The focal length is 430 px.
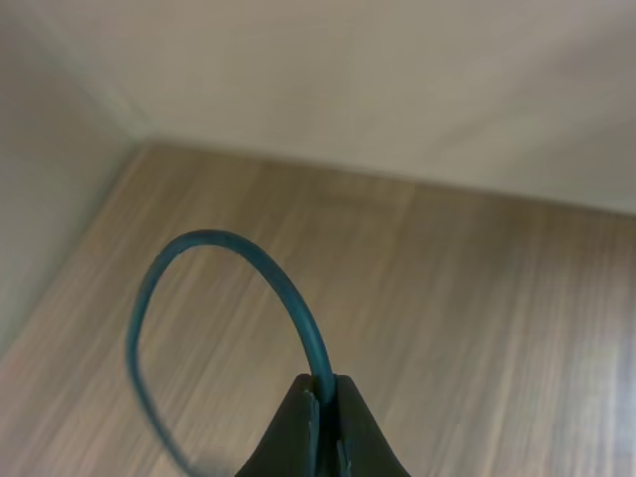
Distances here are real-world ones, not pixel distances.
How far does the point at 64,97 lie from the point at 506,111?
479 mm

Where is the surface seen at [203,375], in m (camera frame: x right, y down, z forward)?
(-0.108, 0.130, 0.409)

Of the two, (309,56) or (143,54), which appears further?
(143,54)

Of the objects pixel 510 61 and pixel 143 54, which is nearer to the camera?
pixel 510 61

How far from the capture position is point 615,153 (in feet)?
1.036

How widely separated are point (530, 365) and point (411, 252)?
138mm

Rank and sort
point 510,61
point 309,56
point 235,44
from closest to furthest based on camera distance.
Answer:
point 510,61 → point 309,56 → point 235,44

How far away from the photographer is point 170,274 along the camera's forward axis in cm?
47.8

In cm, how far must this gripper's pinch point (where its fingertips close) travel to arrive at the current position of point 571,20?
26.6

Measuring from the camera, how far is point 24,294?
0.512 m

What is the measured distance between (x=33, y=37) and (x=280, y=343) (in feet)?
1.351

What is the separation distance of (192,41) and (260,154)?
0.508ft

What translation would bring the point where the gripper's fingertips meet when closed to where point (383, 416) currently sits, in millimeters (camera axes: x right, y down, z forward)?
(52, 110, 252)

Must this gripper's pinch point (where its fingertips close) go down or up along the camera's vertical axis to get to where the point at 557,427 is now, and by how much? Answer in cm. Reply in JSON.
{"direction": "down", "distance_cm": 10.4}

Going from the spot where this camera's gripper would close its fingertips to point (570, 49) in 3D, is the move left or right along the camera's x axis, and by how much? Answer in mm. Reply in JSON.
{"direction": "right", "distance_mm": 155}

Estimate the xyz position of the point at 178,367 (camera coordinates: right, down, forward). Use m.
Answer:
(-0.136, 0.126, 0.421)

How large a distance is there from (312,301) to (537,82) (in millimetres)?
260

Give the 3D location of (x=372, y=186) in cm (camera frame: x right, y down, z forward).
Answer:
(5.9, -5.6, 45.6)

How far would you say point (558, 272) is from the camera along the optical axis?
14.19 inches

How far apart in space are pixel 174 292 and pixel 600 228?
41.8cm

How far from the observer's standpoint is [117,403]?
421 mm

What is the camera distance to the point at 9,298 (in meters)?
0.498

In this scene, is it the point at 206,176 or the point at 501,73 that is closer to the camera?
the point at 501,73

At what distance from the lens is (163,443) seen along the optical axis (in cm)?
39.0

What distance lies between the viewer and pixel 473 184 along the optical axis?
1.365 feet

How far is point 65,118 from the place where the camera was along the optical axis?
509 mm

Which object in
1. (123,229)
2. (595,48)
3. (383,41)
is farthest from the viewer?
(123,229)
